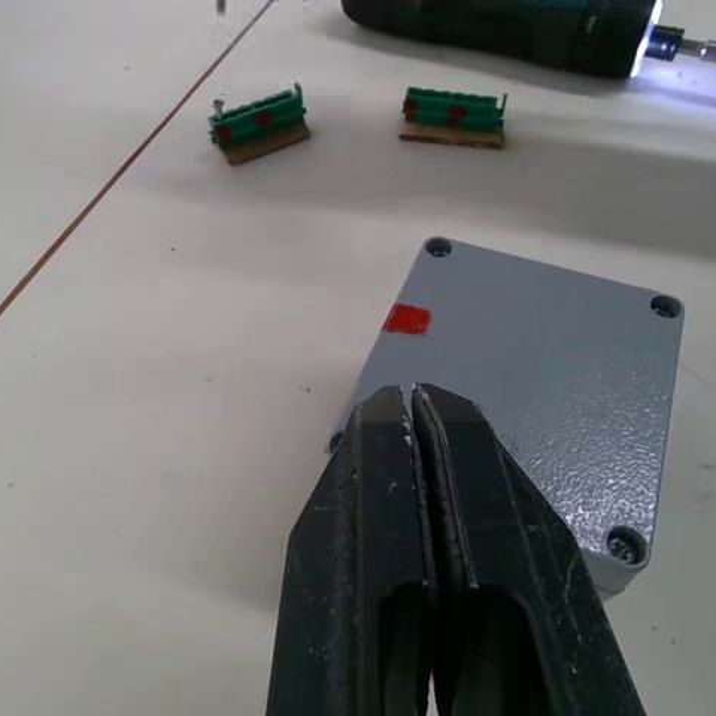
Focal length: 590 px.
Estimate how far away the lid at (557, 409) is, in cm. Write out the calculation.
Actual size ≈ 7.2 cm
Opposite edges: (382, 329), (665, 459)
Size in pixels = √((665 − 382)² + (459 − 329)²) = 311 px
Distance from the camera = focal length × actual size ÷ size in pixels = 590 × 7.2 ÷ 311 = 13.7 cm
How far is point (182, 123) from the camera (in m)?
0.296
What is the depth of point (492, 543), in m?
0.061
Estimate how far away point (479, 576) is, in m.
0.058
